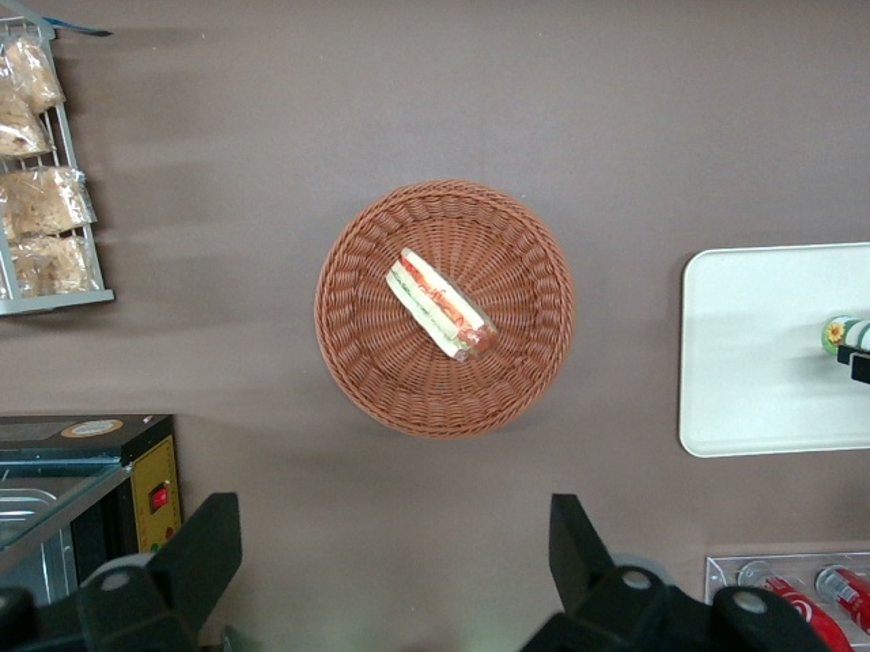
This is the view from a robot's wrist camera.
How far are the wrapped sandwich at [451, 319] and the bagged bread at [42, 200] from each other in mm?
That's roughly 451mm.
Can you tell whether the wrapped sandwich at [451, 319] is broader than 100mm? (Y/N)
N.
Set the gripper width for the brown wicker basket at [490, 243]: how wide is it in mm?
It's about 279mm across.
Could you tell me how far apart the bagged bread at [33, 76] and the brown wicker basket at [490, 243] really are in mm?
That's roughly 503mm.
